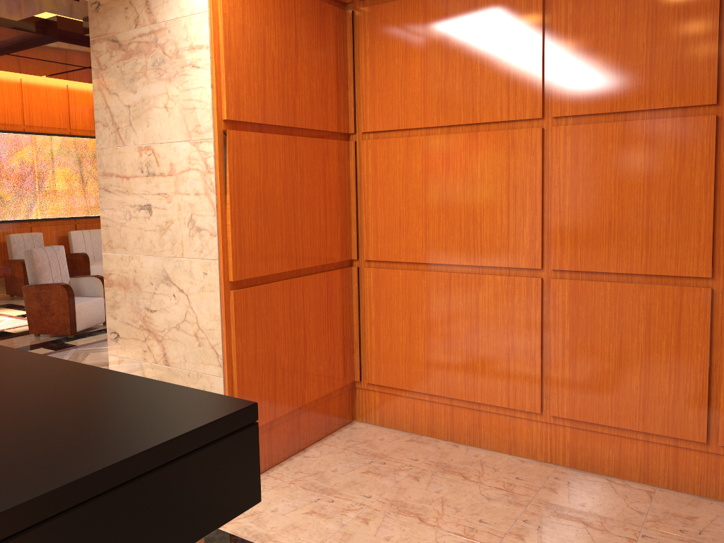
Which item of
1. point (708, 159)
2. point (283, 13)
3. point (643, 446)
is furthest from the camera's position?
point (283, 13)

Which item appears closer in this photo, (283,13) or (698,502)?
(698,502)

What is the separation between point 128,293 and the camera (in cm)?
352

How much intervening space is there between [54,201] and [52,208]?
111 millimetres

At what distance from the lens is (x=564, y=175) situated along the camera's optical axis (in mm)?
3253

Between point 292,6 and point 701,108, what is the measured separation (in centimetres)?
215

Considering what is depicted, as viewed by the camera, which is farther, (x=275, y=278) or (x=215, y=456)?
(x=275, y=278)

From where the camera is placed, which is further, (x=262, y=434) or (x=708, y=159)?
(x=262, y=434)

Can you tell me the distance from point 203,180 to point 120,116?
72 cm

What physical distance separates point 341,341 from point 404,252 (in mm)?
704

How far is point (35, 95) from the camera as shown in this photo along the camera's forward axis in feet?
33.8

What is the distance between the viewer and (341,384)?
13.0 ft

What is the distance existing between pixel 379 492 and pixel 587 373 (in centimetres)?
124

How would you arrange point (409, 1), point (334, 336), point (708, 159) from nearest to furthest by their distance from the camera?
point (708, 159)
point (409, 1)
point (334, 336)

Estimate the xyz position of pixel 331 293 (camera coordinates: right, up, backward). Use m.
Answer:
(-0.19, -0.29, -3.85)

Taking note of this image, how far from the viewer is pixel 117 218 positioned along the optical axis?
3.52 m

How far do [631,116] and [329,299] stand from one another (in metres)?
1.95

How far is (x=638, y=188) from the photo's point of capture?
307 centimetres

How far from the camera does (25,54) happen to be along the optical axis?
25.4ft

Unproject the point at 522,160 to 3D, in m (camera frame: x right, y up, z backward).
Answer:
(0.86, 0.46, -3.37)

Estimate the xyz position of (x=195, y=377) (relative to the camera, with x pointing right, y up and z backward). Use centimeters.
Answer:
(-87, -69, -328)

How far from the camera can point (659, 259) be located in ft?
9.98

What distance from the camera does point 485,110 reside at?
3.46 metres
